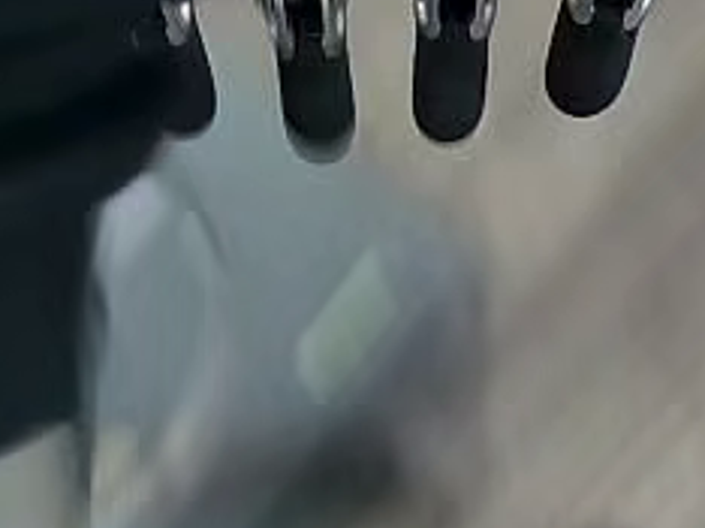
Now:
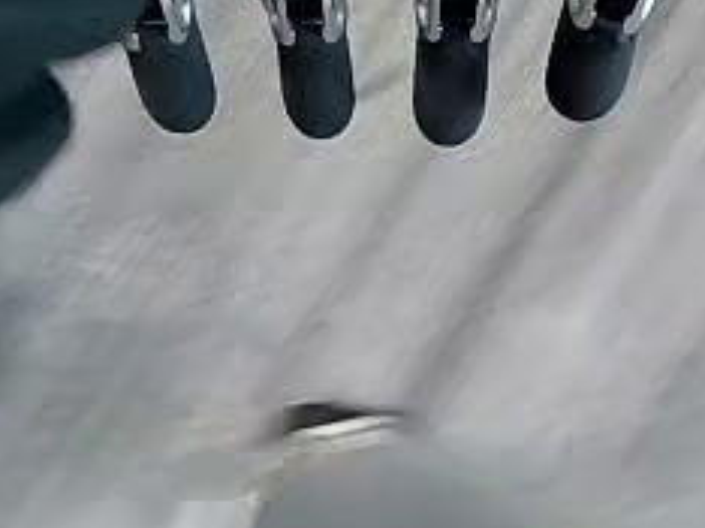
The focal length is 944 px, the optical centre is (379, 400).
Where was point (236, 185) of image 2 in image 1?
[687, 507]
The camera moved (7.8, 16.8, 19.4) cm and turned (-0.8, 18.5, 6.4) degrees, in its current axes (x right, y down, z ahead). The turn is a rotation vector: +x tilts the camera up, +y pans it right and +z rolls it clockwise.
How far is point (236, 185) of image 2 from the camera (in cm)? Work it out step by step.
Match in image 1: (687, 507)
Lens distortion: small
Corrected for the turn = (687, 507) rotated by (0.8, -18.5, -6.4) degrees = (381, 472)
Parallax in y = 472 - 185 = 287 px
Pixels from centre = 472 - 400 = 72 px
Depth = (focal length * move down - pixels from centre * move ahead) / parallax = (944 * 16.8 - 72 * 19.4) / 287 = (15859.2 - 1396.8) / 287 = 14462.4 / 287 = 50.4 cm
